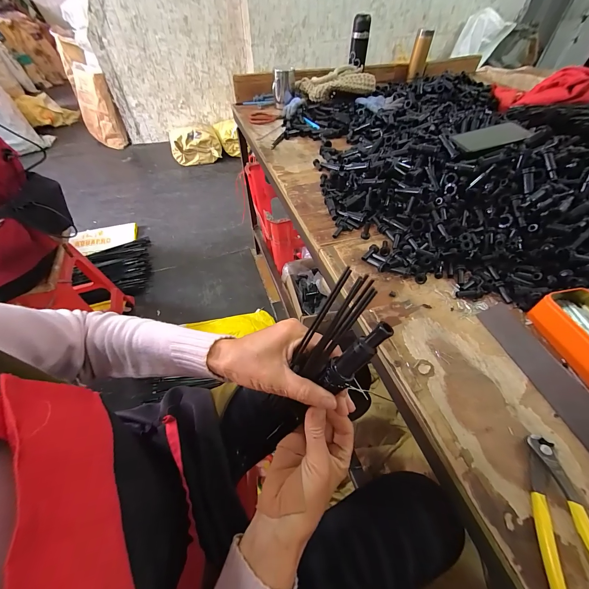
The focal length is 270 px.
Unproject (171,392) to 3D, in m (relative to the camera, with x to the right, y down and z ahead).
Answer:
(-0.221, 0.175, 0.491)

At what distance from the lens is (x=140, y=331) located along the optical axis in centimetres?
32.4

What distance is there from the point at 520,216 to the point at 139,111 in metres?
2.660

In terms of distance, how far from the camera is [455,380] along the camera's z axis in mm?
366

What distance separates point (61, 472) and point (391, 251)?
1.669 ft

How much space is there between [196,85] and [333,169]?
87.24 inches

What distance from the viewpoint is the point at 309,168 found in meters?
0.735

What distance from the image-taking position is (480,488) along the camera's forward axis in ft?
0.946

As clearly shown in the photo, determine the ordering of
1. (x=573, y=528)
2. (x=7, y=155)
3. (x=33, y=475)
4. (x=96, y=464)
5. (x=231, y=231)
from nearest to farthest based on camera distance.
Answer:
(x=33, y=475) → (x=96, y=464) → (x=573, y=528) → (x=7, y=155) → (x=231, y=231)

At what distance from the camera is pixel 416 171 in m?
0.571

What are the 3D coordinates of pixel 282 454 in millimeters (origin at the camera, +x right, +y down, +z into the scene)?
(-13, 168, 288)

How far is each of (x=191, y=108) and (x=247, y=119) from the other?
175.8cm

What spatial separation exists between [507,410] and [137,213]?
79.66 inches

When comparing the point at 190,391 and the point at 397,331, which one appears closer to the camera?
the point at 397,331

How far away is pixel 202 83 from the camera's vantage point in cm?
220.5

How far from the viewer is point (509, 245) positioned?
47.5 centimetres

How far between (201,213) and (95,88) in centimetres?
130.7

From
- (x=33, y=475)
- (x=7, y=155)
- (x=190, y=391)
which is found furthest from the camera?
(x=7, y=155)

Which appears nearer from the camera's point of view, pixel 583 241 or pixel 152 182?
pixel 583 241

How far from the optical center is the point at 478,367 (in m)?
0.376

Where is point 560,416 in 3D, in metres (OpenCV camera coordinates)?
(0.322, 0.148, 0.332)

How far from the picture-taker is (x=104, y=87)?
1.995m

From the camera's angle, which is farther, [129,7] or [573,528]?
[129,7]
